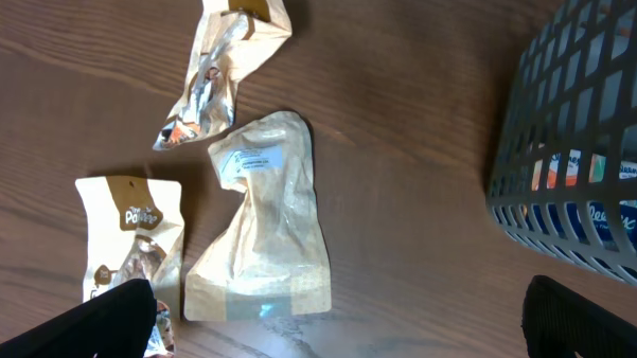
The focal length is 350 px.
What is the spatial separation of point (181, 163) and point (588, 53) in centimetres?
39.1

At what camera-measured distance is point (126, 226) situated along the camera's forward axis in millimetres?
394

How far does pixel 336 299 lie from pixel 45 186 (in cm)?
37.7

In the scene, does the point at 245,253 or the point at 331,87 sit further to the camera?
the point at 331,87

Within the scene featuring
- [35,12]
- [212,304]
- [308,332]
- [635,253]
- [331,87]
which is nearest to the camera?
[635,253]

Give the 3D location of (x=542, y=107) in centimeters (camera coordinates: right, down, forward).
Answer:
(17.7, -5.7, 27.1)

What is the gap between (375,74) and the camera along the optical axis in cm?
40.8

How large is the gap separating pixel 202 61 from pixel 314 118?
138 mm

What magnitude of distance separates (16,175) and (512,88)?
59.6 centimetres

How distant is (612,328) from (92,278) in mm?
469

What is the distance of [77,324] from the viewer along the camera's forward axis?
68mm

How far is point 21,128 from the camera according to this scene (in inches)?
16.76

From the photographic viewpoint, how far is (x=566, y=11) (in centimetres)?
27.7

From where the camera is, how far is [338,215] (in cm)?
39.2

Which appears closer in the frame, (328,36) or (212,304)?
(212,304)

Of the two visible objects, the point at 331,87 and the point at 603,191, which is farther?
the point at 331,87

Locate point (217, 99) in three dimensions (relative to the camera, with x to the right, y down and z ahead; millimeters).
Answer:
(-111, -88, 379)

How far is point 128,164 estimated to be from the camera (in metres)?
0.413

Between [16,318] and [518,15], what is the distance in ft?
2.279

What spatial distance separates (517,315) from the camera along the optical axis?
37.0 cm

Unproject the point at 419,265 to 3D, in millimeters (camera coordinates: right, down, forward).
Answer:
(112, 96, 381)

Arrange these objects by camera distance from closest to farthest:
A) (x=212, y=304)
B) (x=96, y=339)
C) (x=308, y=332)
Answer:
(x=96, y=339) → (x=212, y=304) → (x=308, y=332)

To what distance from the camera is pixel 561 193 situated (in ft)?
0.684
